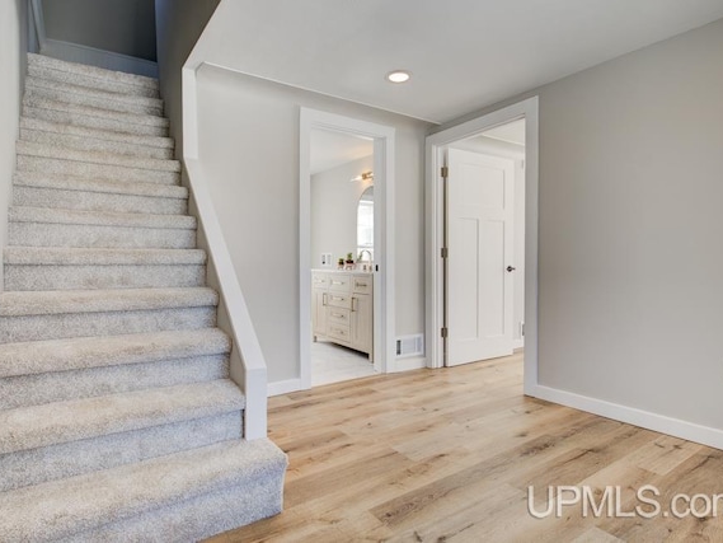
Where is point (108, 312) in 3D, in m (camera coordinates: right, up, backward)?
(-1.11, -0.18, -1.84)

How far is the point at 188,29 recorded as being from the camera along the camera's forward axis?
95.7 inches

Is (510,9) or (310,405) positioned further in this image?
(310,405)

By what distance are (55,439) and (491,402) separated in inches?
94.5

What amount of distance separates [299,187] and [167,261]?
3.94 ft

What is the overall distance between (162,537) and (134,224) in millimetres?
1556

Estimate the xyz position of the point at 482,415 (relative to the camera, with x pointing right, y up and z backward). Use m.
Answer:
(0.73, -0.88, -2.61)

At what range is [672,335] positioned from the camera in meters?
2.31

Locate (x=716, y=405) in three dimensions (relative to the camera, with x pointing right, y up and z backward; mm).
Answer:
(1781, -671, -2175)

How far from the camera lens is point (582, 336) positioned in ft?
8.89

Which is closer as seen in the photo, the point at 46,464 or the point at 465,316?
the point at 46,464

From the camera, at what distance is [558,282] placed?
2824 mm

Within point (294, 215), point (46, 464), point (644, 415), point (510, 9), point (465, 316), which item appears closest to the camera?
point (46, 464)

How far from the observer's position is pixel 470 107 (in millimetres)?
3313

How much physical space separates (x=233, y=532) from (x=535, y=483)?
4.04ft

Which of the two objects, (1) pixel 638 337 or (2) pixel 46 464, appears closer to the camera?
(2) pixel 46 464

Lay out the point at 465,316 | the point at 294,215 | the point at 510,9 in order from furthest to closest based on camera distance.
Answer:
the point at 465,316
the point at 294,215
the point at 510,9

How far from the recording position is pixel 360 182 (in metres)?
5.38

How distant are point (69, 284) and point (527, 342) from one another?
9.11 ft

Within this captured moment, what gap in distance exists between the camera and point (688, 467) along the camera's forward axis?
197cm

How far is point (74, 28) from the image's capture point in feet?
13.3

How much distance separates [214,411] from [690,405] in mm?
2386

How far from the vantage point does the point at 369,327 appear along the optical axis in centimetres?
395
